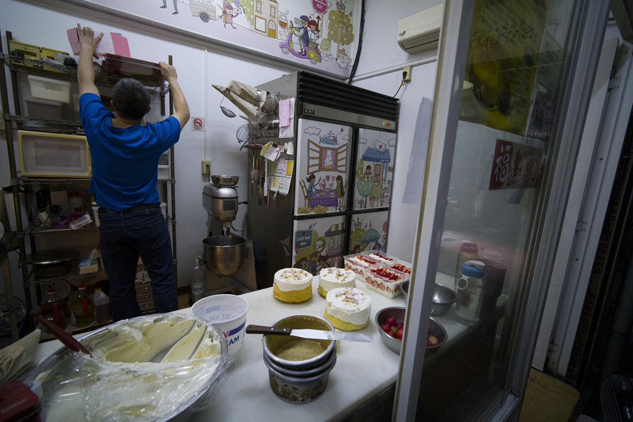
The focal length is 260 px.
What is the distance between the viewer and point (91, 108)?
4.38 feet

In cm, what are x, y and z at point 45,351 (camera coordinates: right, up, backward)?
(-72, -37, -69)

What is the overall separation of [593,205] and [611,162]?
25 cm

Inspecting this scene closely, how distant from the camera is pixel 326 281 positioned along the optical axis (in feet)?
3.50

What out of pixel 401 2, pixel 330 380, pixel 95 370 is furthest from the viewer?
pixel 401 2

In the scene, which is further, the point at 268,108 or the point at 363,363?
the point at 268,108

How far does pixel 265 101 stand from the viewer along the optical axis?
2.03 m

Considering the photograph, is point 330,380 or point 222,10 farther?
point 222,10

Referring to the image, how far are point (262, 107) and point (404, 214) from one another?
1.66 m

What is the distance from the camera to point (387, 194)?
2.69 metres

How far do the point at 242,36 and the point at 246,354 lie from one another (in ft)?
8.43

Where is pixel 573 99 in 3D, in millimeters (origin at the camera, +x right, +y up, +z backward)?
(882, 385, -906)

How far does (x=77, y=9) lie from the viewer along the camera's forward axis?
1.78 meters

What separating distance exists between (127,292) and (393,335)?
1610 millimetres

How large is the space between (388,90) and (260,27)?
137 centimetres

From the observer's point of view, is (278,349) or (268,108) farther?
(268,108)

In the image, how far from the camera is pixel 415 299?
21.6 inches

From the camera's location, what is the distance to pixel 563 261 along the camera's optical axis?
1.62 meters

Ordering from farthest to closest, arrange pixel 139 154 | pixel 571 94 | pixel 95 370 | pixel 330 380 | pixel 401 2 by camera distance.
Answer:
pixel 401 2 → pixel 139 154 → pixel 571 94 → pixel 330 380 → pixel 95 370

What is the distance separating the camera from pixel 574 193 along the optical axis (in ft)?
5.18

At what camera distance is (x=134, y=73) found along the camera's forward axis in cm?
171

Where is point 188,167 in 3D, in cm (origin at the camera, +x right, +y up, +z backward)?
(-113, 39, -232)

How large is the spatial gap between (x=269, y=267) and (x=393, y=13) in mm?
2760
